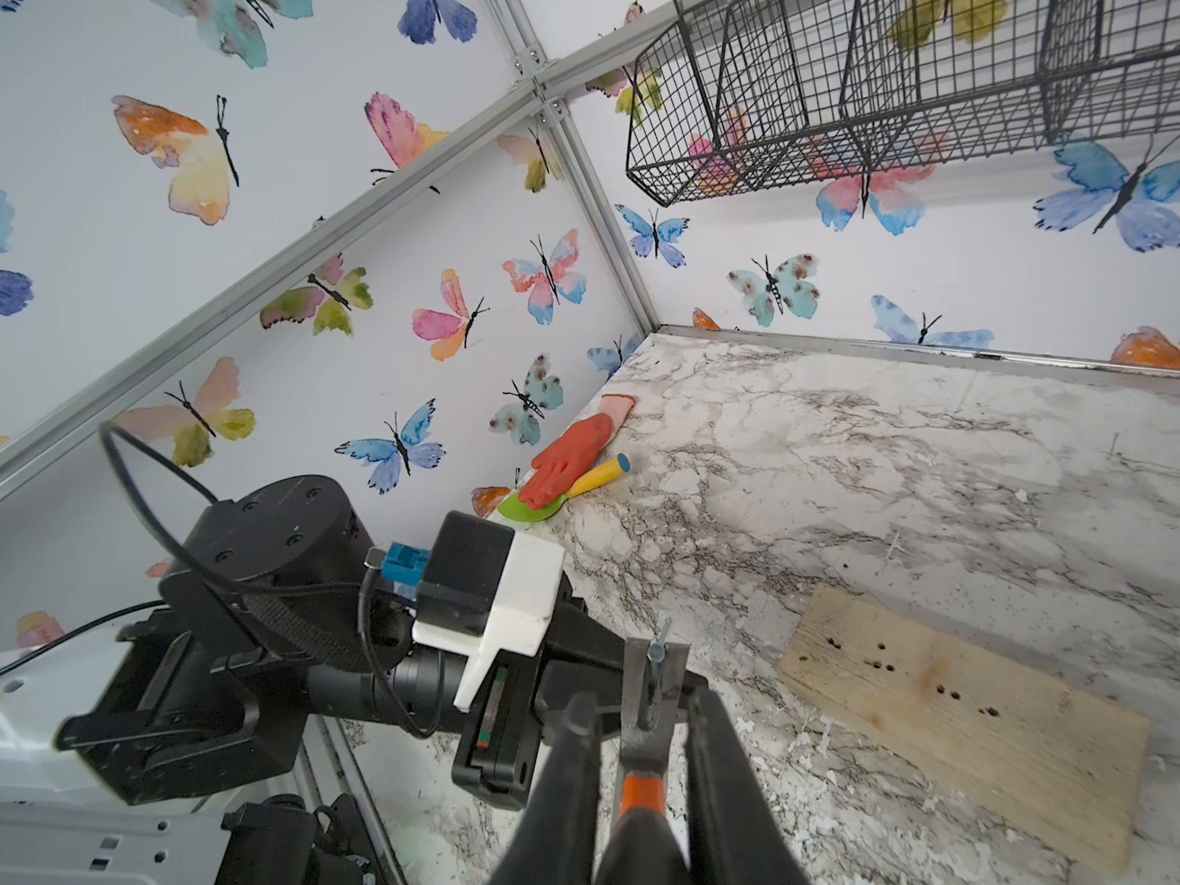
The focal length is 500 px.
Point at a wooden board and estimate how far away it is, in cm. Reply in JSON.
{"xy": [1033, 745], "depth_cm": 30.1}
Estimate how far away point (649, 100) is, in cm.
63.4
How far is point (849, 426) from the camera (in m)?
0.567
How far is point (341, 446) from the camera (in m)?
0.660
